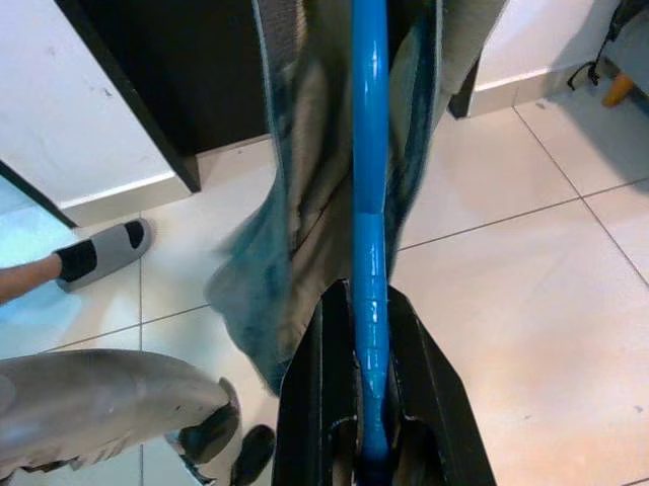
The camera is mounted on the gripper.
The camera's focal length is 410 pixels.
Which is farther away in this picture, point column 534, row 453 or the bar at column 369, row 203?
Point column 534, row 453
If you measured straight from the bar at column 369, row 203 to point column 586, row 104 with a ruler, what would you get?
About 126.3 cm
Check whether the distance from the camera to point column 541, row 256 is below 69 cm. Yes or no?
No
